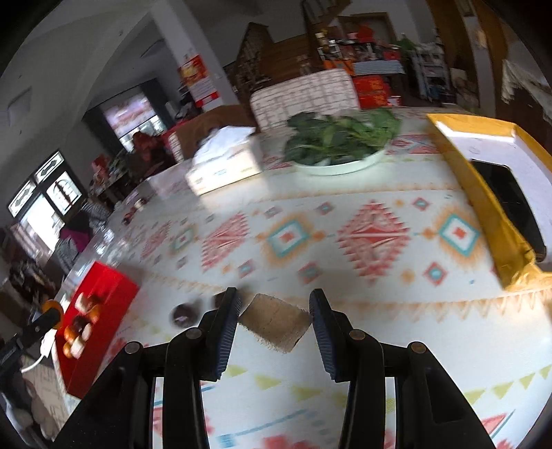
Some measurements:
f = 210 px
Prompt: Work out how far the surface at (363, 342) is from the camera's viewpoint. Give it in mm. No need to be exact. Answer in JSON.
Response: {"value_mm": 71}

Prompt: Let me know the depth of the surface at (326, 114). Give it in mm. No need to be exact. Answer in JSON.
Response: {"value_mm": 689}

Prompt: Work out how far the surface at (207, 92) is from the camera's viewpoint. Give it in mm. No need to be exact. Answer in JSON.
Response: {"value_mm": 2071}

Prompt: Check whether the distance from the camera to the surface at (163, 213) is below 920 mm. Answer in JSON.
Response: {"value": true}

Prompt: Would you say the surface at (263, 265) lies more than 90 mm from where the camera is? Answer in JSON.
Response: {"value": true}

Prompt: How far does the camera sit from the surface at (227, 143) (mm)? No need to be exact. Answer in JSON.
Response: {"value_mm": 373}

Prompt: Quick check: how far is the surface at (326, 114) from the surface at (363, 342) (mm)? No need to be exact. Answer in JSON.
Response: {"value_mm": 821}

